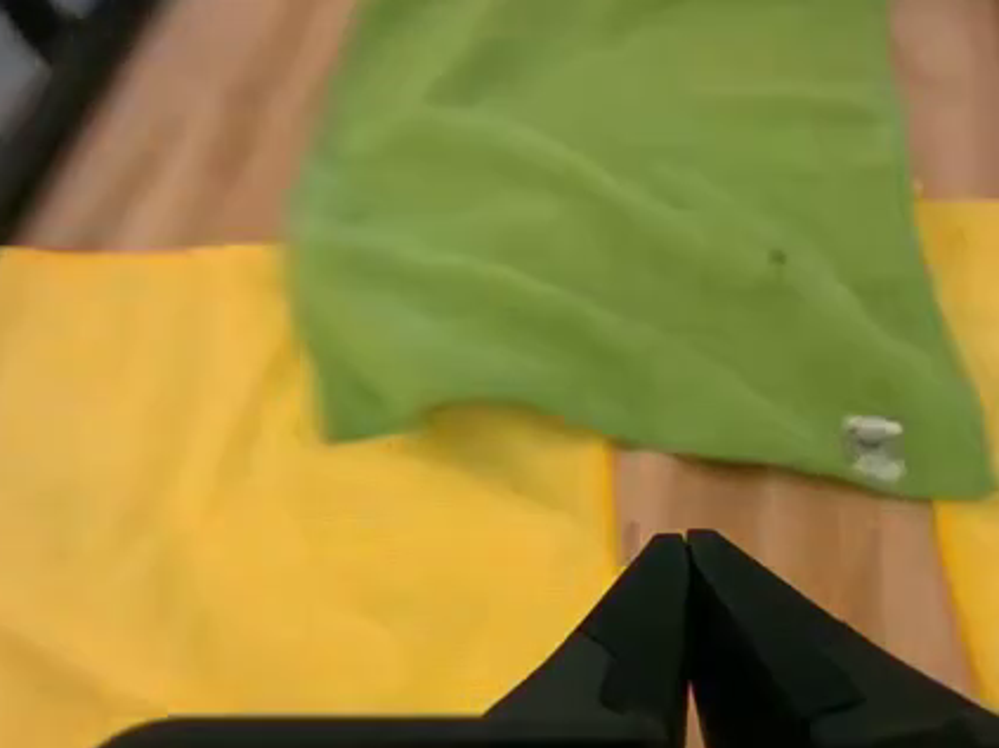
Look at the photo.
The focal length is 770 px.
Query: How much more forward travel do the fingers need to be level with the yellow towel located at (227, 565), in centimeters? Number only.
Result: 15
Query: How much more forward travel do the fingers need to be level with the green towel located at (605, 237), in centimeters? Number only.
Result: 25
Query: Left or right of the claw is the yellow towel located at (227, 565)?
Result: left
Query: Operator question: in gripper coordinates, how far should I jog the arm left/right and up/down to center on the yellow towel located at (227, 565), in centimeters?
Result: 15 left, 9 down
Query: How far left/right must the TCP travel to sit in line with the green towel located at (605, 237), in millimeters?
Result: 13 left
